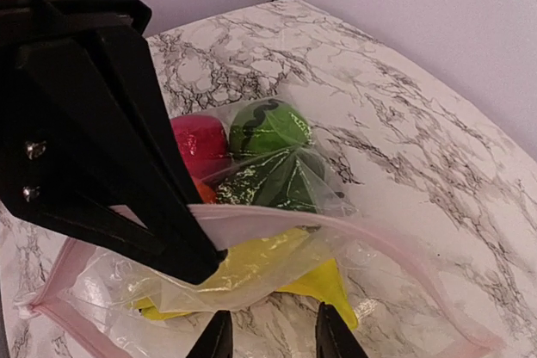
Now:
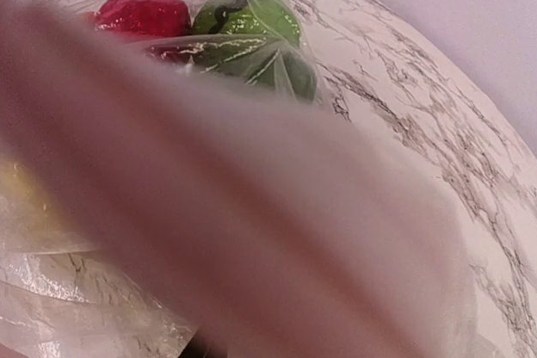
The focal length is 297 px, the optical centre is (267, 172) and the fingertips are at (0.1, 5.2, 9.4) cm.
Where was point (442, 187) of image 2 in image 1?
[430, 208]
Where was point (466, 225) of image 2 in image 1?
[452, 234]
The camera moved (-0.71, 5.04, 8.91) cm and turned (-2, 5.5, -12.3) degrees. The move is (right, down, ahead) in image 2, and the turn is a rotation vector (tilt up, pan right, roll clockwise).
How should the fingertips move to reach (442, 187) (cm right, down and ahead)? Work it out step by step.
Match in image 1: (430, 208)
Lens distortion: significant, but it mostly cancels in the depth
With the camera's turn undone = (430, 208) rotated by (2, -5.5, 12.3) degrees = (385, 225)
Parallax in x = 385 - 442 = -57 px
Pixels from centre = 385 - 267 = 118 px
Depth = (focal length × move right - pixels from centre × move ahead) / parallax = (297 × (-0.71) - 118 × 8.91) / (-57) = (-210.87 - 1051.38) / (-57) = -1262.25 / (-57) = 22.1 cm
Right of the camera ≈ 14.8 cm
Down from the camera ≈ 1.2 cm
Offset = (right, down, depth) - fingertips = (14.8, 1.2, 22.1) - (0.1, 5.2, 9.4) = (14.7, -4.0, 12.7) cm
Would closing now pinch that exact spot? no
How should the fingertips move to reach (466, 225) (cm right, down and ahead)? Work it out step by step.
Match in image 1: (452, 234)
Lens distortion: significant, but it mostly cancels in the depth
With the camera's turn undone = (452, 234) rotated by (2, -5.5, 12.3) degrees = (398, 253)
Parallax in x = 398 - 466 = -68 px
Pixels from centre = 398 - 267 = 131 px
Depth = (focal length × move right - pixels from centre × move ahead) / parallax = (297 × (-0.71) - 131 × 8.91) / (-68) = (-210.87 - 1167.21) / (-68) = -1378.08 / (-68) = 20.3 cm
Right of the camera ≈ 16.3 cm
Down from the camera ≈ 4.4 cm
Offset = (right, down, depth) - fingertips = (16.3, 4.4, 20.3) - (0.1, 5.2, 9.4) = (16.2, -0.8, 10.9) cm
Would closing now pinch that exact spot? no
